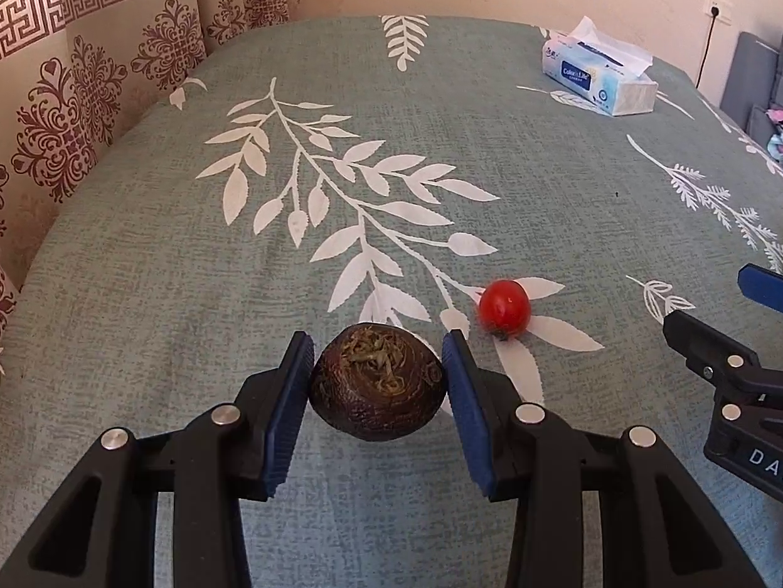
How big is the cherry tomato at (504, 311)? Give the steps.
Real size ≈ 2.8 cm
Edge pixels: (504, 279), (504, 339)
Size in the image = 339 - 279 = 60 px
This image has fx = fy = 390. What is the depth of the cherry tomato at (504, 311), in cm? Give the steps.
Distance from the camera = focal length · real size / size in the image = 390 · 2.8 / 60 = 18.2 cm
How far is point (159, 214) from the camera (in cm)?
22.3
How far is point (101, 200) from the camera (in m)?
0.223
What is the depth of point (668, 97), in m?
0.408
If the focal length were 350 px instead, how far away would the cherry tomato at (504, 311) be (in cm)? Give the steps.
Distance from the camera = focal length · real size / size in the image = 350 · 2.8 / 60 = 16.3 cm
